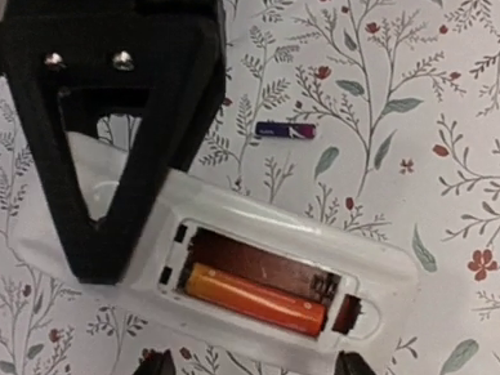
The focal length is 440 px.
Find the depth of the orange-red battery.
122 mm.

The orange-red battery — how long is it?
42 mm.

